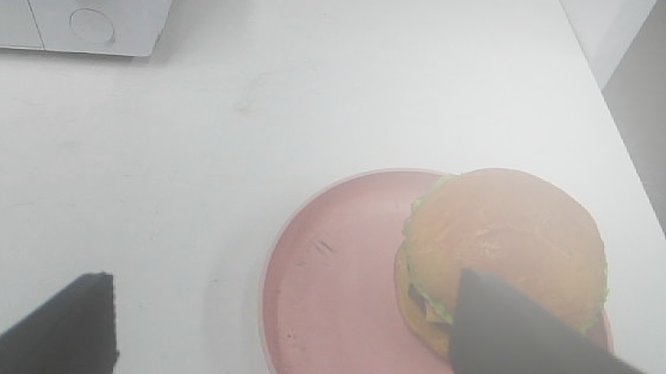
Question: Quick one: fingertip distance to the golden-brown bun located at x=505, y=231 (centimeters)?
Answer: Approx. 20.6 centimetres

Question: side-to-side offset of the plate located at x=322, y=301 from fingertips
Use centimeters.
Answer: 2.9 centimetres right

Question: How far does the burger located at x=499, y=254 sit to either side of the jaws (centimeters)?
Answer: 10.7 centimetres right

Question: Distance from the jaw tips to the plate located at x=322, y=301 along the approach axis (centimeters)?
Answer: Approx. 22.9 centimetres

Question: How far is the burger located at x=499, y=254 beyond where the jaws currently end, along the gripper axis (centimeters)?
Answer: Approx. 15.2 centimetres

